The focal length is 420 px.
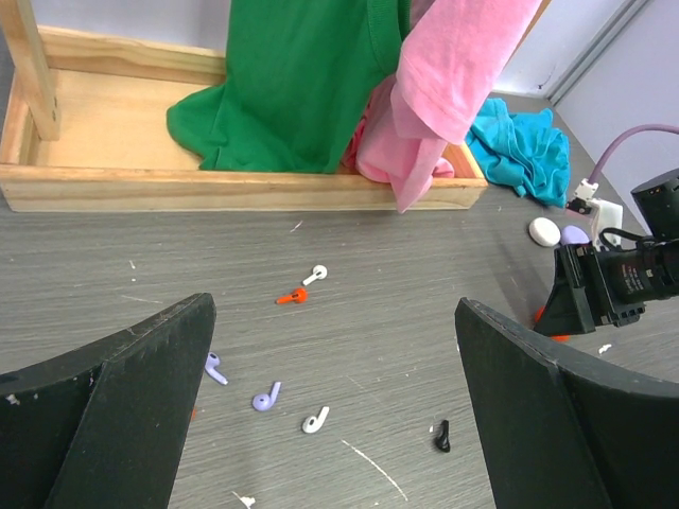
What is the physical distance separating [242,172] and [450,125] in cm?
24.2

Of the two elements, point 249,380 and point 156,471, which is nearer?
point 156,471

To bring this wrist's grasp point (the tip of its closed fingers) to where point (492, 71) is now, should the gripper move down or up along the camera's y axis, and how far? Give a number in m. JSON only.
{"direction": "up", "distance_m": 0.139}

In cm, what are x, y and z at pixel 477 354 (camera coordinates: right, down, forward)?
(4.2, 3.0, 12.6)

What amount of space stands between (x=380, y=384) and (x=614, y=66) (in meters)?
0.846

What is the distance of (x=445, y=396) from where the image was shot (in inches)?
17.52

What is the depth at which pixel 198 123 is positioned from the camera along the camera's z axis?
519 mm

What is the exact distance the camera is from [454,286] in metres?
0.535

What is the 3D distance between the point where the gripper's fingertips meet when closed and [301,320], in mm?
296

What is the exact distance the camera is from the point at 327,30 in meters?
0.360

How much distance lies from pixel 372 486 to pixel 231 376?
0.162 meters

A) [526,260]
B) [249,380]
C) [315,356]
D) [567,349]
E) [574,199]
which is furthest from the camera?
[526,260]

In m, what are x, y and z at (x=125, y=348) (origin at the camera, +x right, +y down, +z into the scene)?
(-0.048, 0.021, 0.092)

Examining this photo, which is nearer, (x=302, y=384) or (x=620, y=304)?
(x=302, y=384)

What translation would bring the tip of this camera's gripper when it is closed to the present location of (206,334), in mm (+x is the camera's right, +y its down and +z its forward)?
(-43, 10, -9)

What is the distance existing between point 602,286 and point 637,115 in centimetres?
56.0

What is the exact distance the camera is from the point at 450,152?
2.067 feet

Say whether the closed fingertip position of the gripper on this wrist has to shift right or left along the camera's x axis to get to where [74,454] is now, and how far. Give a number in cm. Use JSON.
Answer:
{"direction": "left", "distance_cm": 4.3}

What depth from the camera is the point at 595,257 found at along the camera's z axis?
17.89 inches

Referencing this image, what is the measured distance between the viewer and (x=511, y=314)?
1.774ft

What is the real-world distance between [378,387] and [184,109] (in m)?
0.406

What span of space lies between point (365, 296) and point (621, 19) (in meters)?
0.804

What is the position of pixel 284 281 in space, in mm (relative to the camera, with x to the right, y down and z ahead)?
(-60, 28, 458)

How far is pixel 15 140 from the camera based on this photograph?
385mm

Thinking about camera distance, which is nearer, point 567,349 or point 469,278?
point 567,349

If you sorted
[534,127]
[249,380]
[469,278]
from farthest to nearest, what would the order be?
[534,127] → [469,278] → [249,380]

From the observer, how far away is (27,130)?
40.5 cm
